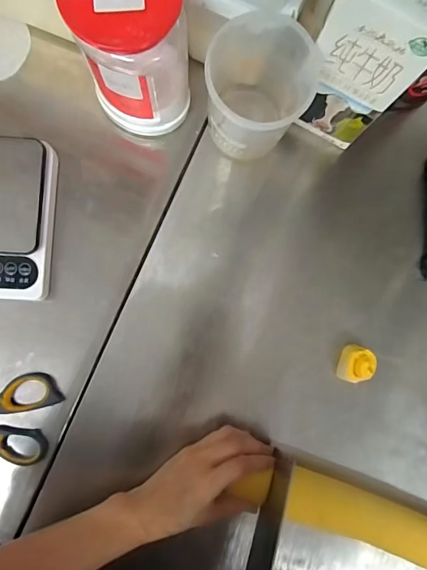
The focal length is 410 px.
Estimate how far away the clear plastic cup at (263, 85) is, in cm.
42.1
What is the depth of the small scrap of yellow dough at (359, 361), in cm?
47.1
